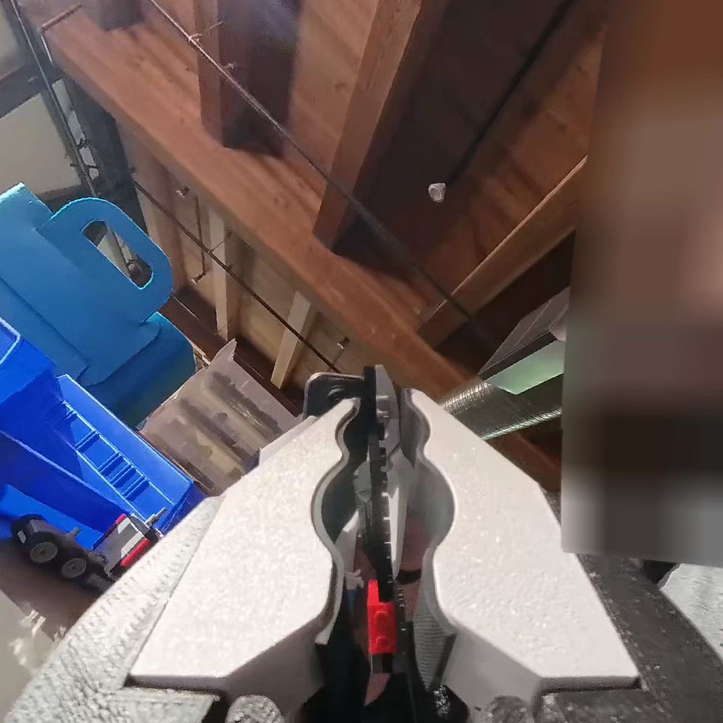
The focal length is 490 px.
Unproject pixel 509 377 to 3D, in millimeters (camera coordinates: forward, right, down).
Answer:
(2676, 820, 130)

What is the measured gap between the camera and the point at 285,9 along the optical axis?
3528mm

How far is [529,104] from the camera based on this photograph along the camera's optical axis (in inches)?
110.79

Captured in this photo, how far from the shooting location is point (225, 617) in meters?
0.067

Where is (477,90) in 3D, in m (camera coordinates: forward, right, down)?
(2.969, 0.646, -1.397)

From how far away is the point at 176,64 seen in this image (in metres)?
4.659

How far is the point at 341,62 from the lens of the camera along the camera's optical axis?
349.3 cm

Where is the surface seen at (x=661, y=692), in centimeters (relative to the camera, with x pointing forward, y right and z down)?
(5.3, 3.8, 4.2)

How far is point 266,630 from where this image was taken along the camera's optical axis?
0.064 metres

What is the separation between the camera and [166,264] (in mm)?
767

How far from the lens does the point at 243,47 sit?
390.5 centimetres

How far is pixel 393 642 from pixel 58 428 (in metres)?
0.545

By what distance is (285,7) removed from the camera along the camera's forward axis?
11.583 feet
